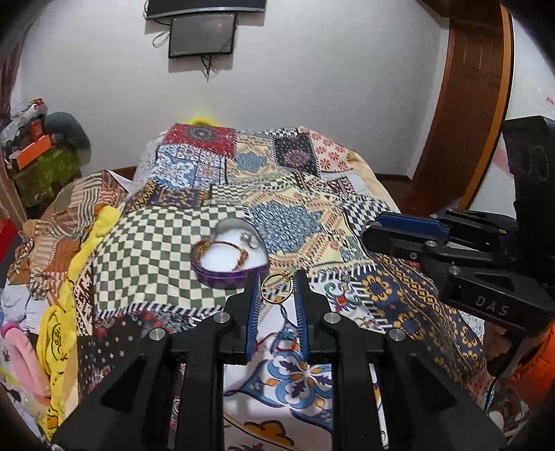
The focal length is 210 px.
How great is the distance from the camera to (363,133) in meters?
1.606

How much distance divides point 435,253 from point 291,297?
0.537 feet

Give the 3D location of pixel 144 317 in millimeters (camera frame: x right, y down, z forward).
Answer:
(-149, 104, 186)

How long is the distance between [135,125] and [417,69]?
2.352 metres

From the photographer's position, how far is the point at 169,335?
0.214 feet

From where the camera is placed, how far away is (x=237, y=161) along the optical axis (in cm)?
64.7

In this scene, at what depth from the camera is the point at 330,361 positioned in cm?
6.4

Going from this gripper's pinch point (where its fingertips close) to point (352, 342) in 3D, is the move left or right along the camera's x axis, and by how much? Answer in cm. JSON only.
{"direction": "right", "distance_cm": 2.6}

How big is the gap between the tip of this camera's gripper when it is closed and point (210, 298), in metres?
0.149

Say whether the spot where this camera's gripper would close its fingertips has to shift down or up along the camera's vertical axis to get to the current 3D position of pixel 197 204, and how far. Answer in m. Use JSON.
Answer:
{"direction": "up", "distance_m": 0.072}

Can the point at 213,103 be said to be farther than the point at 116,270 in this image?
Yes

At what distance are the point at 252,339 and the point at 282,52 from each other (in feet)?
4.982

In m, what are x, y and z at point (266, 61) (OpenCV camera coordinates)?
(-0.072, -1.042, 1.085)

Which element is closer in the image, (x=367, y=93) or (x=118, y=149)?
(x=118, y=149)

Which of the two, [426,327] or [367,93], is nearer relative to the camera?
[426,327]

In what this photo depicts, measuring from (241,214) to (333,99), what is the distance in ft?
4.716

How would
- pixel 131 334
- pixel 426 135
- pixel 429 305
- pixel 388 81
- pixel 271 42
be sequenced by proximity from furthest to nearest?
pixel 426 135 → pixel 388 81 → pixel 271 42 → pixel 429 305 → pixel 131 334

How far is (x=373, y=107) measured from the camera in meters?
1.447

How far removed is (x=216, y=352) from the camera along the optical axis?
0.201 ft

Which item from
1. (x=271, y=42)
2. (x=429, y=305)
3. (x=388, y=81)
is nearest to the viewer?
(x=429, y=305)

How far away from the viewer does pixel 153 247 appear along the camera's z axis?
26.5 centimetres

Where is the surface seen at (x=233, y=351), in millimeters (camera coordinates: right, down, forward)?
(-16, 46, 65)

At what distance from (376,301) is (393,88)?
1.882 meters

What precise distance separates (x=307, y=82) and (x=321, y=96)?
0.149m

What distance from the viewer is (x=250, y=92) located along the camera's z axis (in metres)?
1.210

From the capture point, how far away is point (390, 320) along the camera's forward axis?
0.649 ft

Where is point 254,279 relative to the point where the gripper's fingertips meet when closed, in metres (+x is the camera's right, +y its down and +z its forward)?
(-0.012, -0.006, -0.022)
